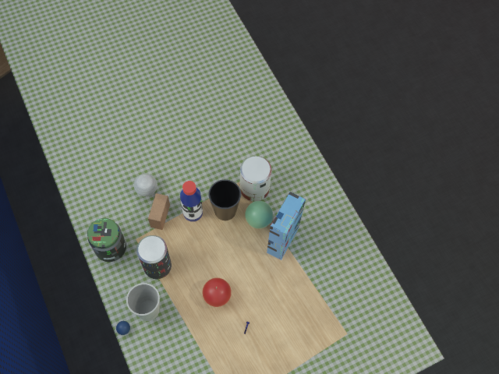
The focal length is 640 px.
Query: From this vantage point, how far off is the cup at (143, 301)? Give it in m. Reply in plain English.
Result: The cup at (143, 301) sits about 1.46 meters away.
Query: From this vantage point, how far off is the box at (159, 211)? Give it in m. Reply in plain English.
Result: The box at (159, 211) sits about 1.50 meters away.
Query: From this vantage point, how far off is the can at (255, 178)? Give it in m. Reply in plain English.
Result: The can at (255, 178) sits about 1.48 meters away.
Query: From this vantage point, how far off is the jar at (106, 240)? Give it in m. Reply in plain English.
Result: The jar at (106, 240) sits about 1.42 meters away.
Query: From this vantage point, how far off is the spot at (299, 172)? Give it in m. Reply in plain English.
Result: The spot at (299, 172) sits about 1.62 meters away.
